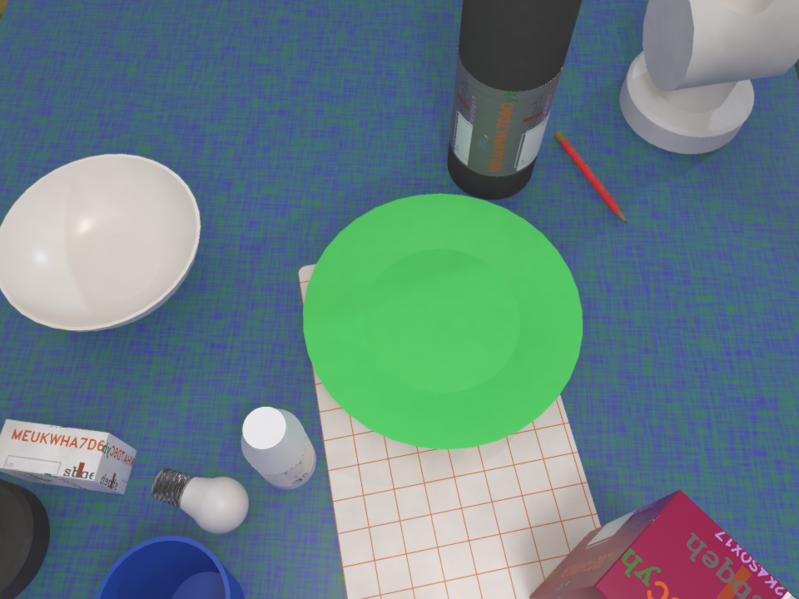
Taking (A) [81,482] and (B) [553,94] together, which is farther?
(B) [553,94]

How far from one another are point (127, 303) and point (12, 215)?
126 mm

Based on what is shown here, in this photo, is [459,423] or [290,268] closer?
[459,423]

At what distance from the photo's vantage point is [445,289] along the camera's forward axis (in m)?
0.63

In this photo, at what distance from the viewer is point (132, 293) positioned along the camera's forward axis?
0.64 m

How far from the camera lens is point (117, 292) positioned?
25.04 inches

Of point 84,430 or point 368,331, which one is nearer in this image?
point 84,430

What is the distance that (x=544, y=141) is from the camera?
2.341ft

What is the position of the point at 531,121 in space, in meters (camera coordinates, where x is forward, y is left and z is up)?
(0.582, -0.113, 0.152)

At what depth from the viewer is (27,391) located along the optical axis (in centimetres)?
60.0

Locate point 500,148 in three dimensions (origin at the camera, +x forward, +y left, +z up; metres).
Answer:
(0.608, -0.090, 0.135)

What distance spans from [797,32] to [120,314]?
651mm

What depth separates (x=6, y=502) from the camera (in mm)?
525

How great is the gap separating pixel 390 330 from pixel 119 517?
0.27 meters

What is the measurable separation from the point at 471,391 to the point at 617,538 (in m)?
0.21

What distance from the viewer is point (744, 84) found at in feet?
2.29

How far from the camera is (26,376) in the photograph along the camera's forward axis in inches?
23.84
